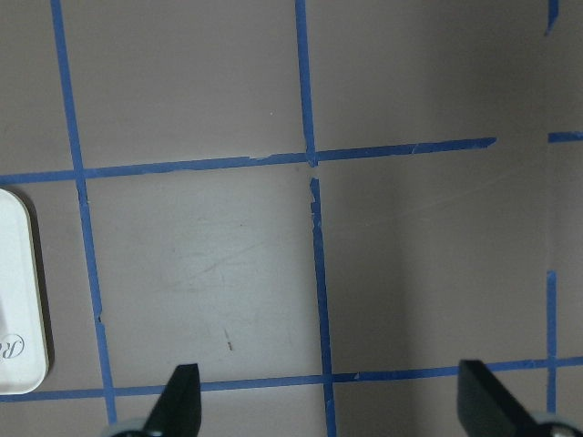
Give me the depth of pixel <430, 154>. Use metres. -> Close to 0.426 m.
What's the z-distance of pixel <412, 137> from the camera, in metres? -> It's roughly 0.424 m from the lens.
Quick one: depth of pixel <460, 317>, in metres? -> I'd say 0.447 m.
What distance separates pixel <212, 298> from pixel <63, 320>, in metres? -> 0.164 m or so.
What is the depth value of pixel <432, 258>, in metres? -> 0.439 m, roughly.
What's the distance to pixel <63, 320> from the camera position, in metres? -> I'd say 0.455 m.
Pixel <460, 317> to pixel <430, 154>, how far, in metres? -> About 0.175 m.
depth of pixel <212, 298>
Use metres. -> It's about 0.449 m away.
